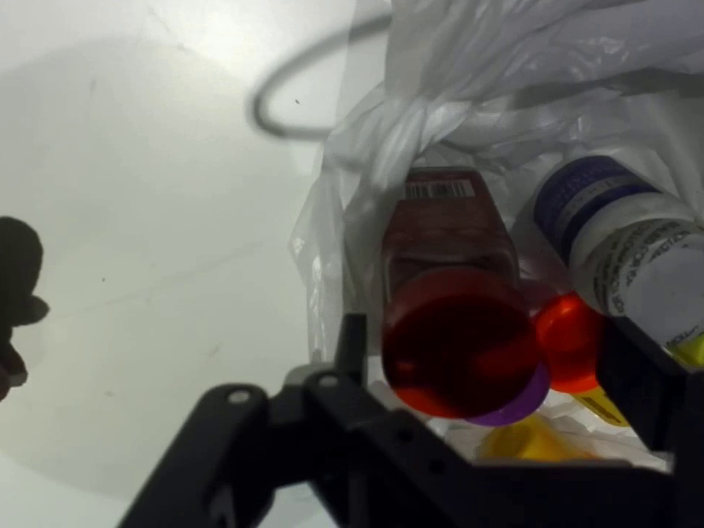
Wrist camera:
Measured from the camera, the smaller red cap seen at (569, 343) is 9.2 in away.
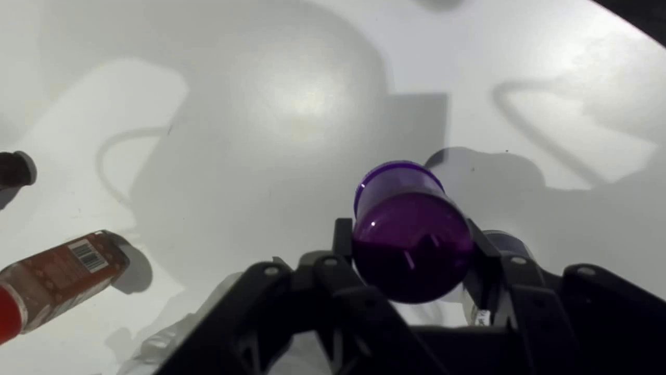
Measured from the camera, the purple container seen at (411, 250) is 5.4 in away.
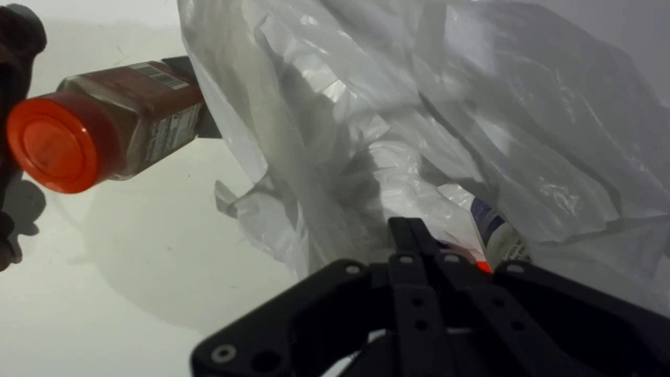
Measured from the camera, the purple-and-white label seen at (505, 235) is 7.8 in away.
